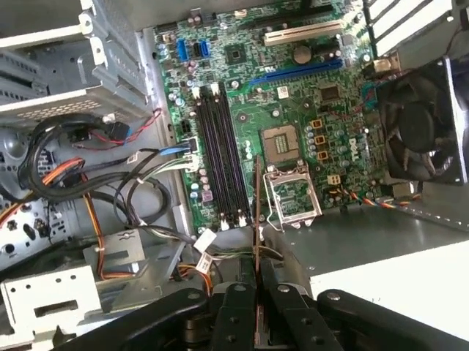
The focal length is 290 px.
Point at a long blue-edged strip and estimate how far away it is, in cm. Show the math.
Pixel: (333, 65)
Edges: (251, 80), (343, 63)
Size in pixels = √((343 − 251)² + (80 − 63)²) = 94 px
Physical size ≈ 10.5 cm
Depth = focal length × physical size / size in pixels = 290 × 10.5 / 94 = 32.4 cm
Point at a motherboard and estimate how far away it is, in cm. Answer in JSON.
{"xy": [266, 80], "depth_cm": 32.9}
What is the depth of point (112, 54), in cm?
22.5
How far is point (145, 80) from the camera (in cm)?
33.2
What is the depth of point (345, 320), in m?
0.095
